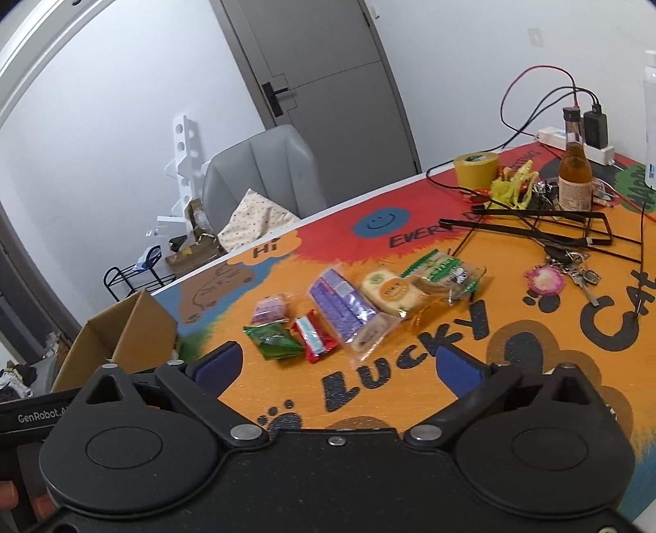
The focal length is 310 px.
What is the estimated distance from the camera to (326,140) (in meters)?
1.871

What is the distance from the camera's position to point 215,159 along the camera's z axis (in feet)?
3.616

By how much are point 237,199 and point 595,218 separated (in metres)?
1.120

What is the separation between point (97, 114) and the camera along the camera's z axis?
1443 mm

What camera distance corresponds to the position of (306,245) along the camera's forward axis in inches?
20.45

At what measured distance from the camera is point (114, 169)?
168.3 centimetres

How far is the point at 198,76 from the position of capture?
4.940 feet

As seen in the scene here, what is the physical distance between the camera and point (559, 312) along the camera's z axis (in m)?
0.234

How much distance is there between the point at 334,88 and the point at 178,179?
115.5 centimetres

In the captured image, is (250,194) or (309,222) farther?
(250,194)

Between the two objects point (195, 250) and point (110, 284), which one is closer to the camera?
point (195, 250)

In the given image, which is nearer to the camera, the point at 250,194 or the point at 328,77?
the point at 250,194

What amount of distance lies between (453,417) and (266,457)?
0.042m

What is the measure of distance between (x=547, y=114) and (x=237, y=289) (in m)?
0.871

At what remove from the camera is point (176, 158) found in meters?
1.669

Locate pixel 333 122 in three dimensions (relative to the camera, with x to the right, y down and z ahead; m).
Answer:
(-0.016, -0.948, 1.816)

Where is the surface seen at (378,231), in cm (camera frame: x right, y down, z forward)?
(6.6, -6.1, 47.3)
